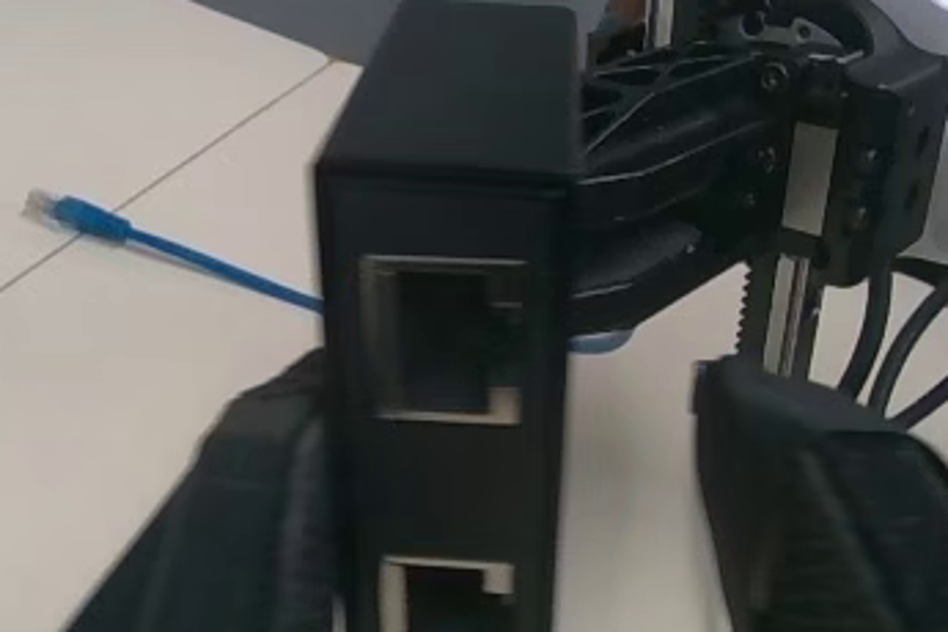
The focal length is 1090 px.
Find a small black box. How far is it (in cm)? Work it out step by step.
Pixel: (449, 166)
Edges: (328, 357), (564, 371)
Span in the image = sqrt((564 - 328)**2 + (371 - 357)**2) = 236 px
True span ~ 1.9 cm
Distance from the camera = focal length * true span / span in the image = 1090 * 1.9 / 236 = 8.8 cm
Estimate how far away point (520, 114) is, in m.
0.090
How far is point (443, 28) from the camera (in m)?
0.111
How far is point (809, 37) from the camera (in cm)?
18.4
